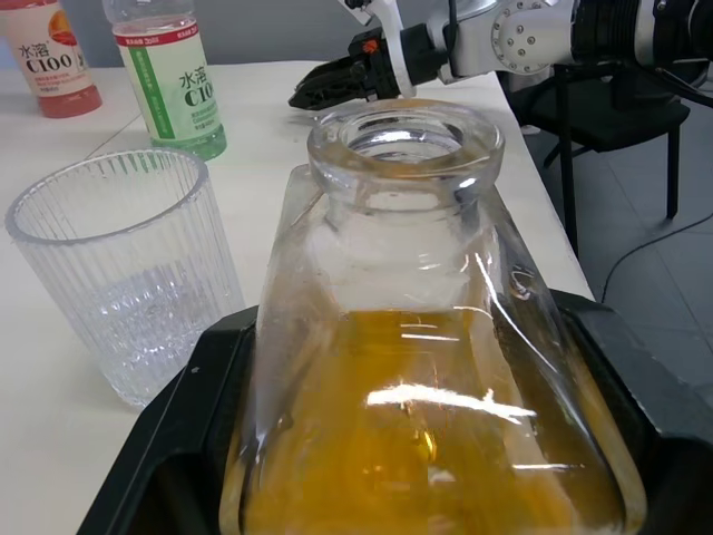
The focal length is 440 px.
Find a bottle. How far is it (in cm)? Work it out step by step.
Position in the image: (157, 33)
Edge pixels: (133, 85), (206, 67)
Size in pixels = √((206 - 133)² + (85 - 67)²) = 75 px
Real size ≈ 5.7 cm
Distance from the camera = focal length × real size / size in pixels = 440 × 5.7 / 75 = 33.4 cm
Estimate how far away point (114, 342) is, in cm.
16.0
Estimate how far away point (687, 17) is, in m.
0.28
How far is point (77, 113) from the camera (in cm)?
47.5
